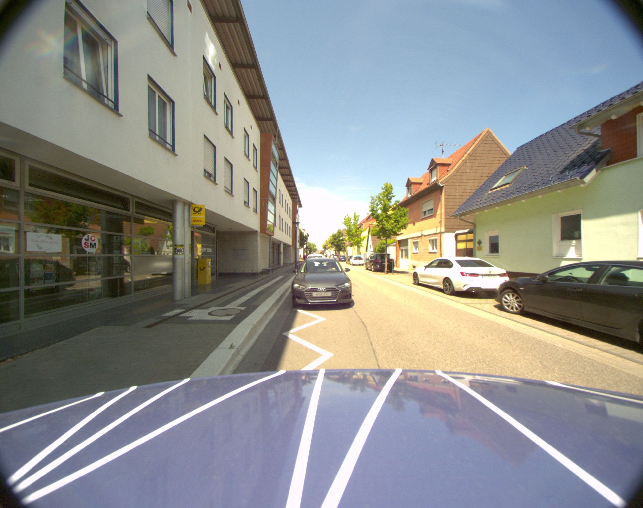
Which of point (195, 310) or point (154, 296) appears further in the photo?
point (154, 296)

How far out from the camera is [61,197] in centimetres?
493

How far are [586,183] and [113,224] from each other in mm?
15334

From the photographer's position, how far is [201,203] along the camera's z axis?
25.5 feet

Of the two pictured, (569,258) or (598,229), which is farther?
(569,258)

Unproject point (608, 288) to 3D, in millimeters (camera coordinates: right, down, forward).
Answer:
(5178, 585, 4095)

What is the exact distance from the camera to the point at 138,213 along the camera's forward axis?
6.81 metres

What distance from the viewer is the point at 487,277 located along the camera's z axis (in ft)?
24.8

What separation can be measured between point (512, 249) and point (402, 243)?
14.4m

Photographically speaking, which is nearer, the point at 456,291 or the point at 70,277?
the point at 70,277

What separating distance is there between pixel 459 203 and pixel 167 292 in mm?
18898

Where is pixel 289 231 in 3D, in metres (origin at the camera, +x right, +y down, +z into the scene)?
(-4.64, -3.56, 31.67)

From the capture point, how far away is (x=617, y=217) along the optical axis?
7.26 meters

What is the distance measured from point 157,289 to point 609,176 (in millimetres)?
15486

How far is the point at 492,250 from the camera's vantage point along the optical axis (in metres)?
12.8

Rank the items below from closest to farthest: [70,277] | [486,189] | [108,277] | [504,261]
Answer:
[70,277]
[108,277]
[504,261]
[486,189]

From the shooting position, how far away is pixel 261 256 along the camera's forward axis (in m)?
16.1

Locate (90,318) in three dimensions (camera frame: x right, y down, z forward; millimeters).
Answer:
(-5260, 1411, 5124)

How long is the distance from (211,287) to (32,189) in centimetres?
674

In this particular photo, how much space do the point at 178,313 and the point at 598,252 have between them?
13.5 m

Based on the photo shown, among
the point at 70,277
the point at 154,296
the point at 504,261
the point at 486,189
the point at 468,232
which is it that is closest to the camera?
the point at 70,277

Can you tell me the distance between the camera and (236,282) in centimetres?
1238

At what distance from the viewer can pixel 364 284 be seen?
12.5m
